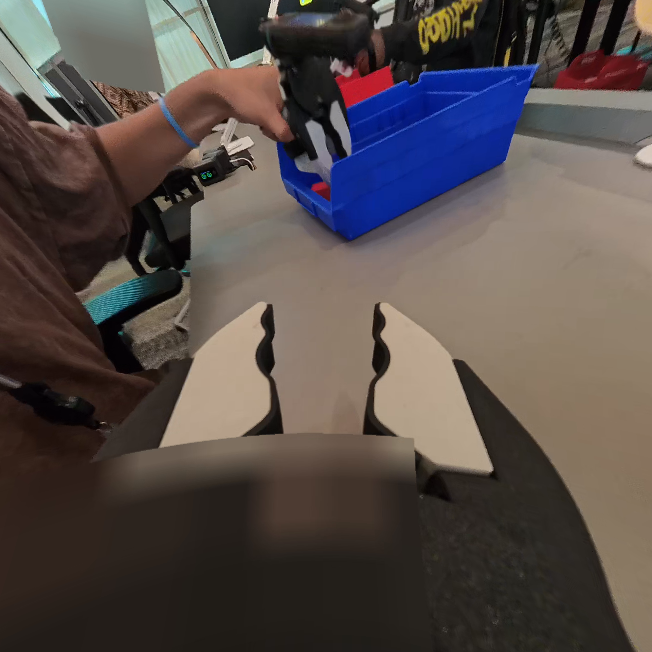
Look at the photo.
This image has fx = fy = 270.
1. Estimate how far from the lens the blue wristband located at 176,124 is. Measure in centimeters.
Somewhere near 34.8 cm.
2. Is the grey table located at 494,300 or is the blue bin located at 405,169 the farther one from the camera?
The blue bin is the farther one.
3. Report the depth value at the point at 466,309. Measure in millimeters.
Depth: 250 mm.
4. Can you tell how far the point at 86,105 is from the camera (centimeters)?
About 133.0 cm.
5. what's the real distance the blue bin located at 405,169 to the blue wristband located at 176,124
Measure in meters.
That's roughly 0.296 m.
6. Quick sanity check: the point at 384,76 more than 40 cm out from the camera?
Yep.
